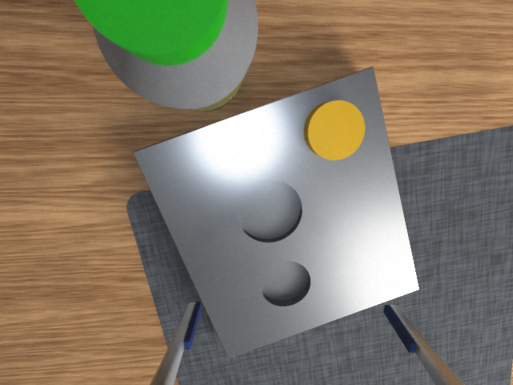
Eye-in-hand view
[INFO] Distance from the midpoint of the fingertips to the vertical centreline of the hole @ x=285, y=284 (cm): 1.8
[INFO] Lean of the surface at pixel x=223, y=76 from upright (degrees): 27
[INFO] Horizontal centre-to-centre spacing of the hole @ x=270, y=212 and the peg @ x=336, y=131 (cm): 5.7
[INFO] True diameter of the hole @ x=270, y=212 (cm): 3.9
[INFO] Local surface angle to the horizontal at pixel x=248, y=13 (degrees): 63
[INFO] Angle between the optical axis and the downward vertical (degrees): 16
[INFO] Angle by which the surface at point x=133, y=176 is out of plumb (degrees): 90
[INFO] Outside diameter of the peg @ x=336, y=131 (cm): 3.1
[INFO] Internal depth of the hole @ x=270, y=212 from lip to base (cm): 0.6
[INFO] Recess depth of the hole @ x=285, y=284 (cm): 0.6
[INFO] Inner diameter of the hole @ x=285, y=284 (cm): 3.2
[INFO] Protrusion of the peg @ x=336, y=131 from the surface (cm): 0.9
